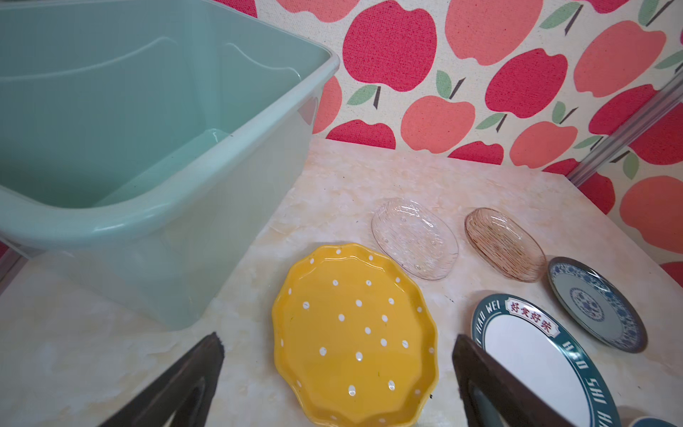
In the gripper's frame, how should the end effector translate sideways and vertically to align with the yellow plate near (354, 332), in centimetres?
It's 2.4 centimeters to the right and 15.9 centimeters down in the gripper's frame.
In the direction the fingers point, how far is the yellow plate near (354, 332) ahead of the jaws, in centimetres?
About 12.8 centimeters, forward only.
